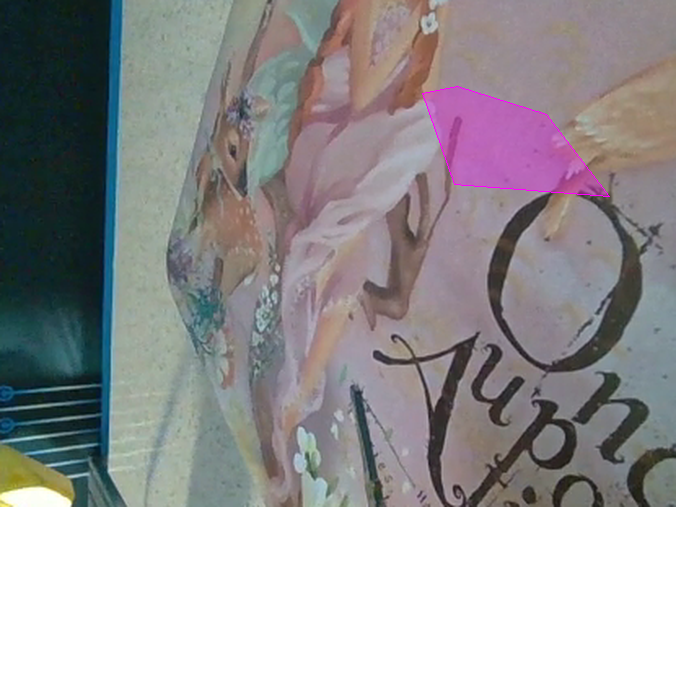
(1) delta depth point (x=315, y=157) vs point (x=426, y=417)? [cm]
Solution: Approx. 3.4 cm
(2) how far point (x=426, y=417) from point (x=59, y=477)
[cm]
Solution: Approx. 18.3 cm
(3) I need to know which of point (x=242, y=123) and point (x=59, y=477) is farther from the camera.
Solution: Point (x=59, y=477)
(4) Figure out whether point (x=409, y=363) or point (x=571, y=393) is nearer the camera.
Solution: Point (x=571, y=393)
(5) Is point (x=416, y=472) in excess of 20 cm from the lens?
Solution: No
